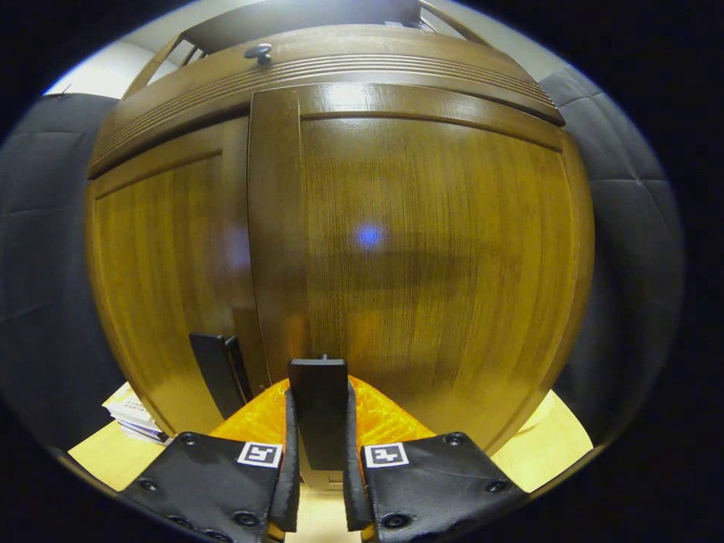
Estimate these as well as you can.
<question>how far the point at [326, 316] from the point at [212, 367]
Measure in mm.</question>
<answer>102</answer>
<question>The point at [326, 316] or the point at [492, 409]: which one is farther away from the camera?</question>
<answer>point at [492, 409]</answer>
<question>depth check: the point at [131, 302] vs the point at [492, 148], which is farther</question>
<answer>point at [131, 302]</answer>
